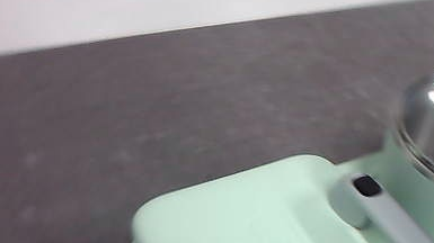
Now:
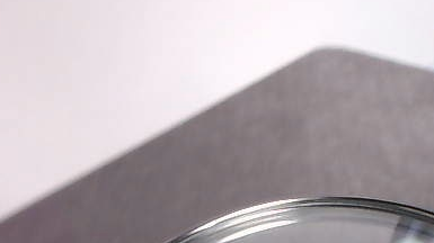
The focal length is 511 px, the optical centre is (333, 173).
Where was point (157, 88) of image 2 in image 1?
out of view
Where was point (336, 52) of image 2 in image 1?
out of view
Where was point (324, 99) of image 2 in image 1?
out of view
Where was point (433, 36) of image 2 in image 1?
out of view
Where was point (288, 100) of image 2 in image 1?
out of view
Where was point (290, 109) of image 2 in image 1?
out of view
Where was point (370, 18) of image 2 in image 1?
out of view
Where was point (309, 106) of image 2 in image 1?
out of view
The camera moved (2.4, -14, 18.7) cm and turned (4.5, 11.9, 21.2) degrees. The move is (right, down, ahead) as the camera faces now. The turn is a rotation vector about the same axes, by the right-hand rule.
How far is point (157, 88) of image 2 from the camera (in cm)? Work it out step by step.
In image 1: out of view, so can't triangulate
Estimated depth ≈ 66.5 cm
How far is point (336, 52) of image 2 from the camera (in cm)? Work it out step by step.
In image 1: out of view, so can't triangulate
Estimated depth ≈ 91.4 cm
